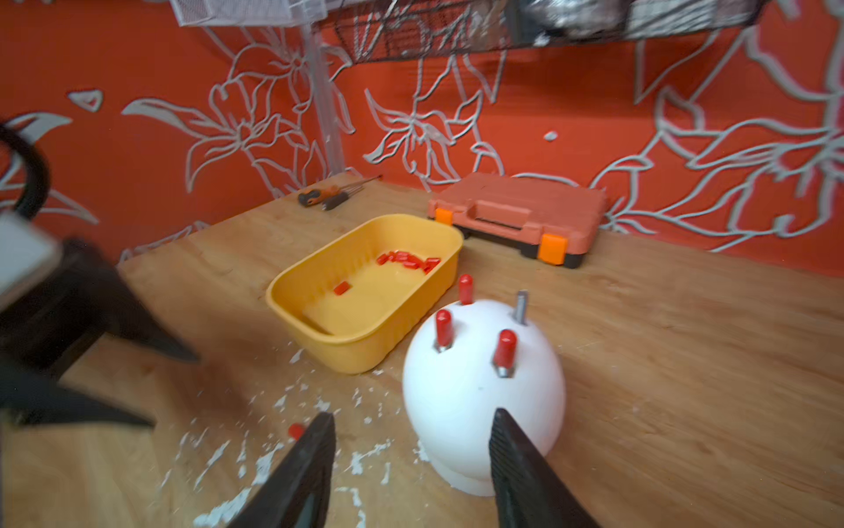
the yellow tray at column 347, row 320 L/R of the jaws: left
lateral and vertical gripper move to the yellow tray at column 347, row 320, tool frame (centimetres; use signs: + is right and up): (-9, -15)
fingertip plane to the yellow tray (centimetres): 25
